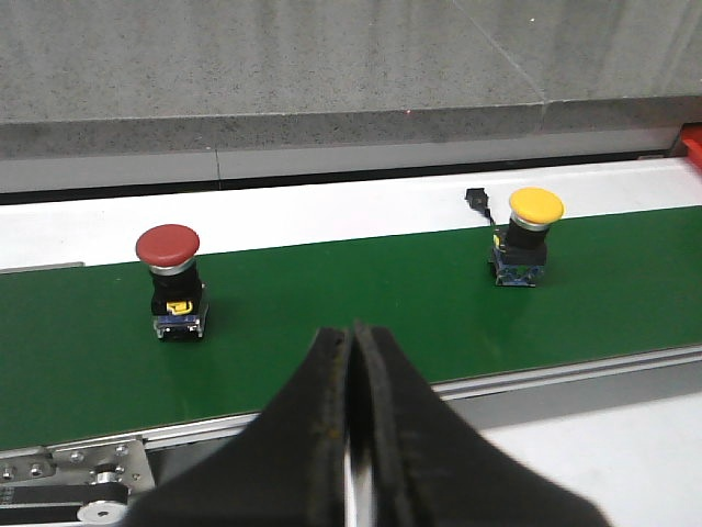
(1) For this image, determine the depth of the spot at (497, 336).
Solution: 38.8 centimetres
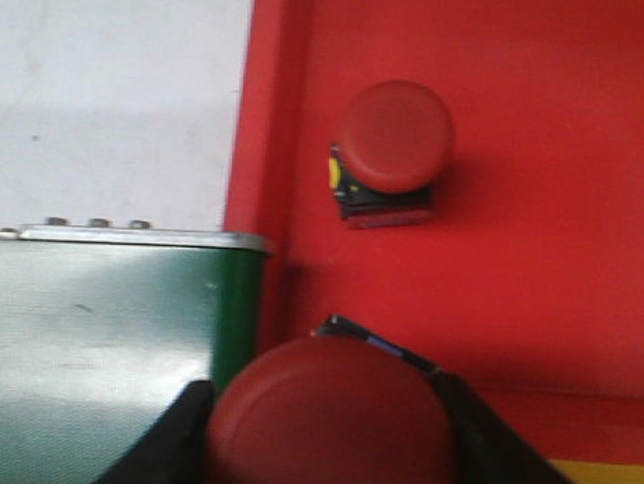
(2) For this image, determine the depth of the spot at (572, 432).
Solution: 24.2 centimetres
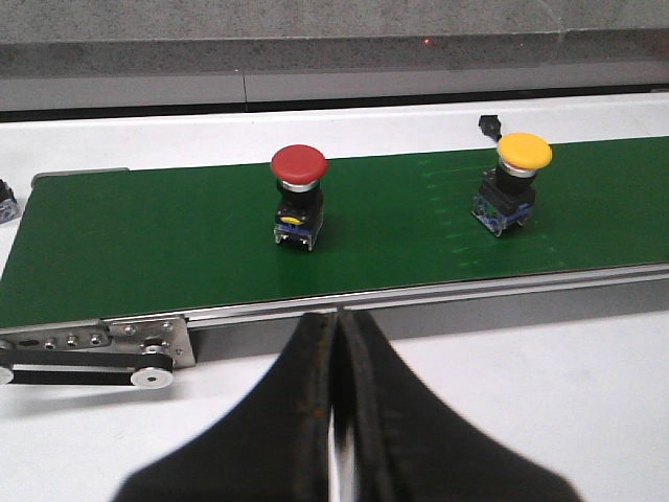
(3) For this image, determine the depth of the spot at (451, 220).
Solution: 41.7 centimetres
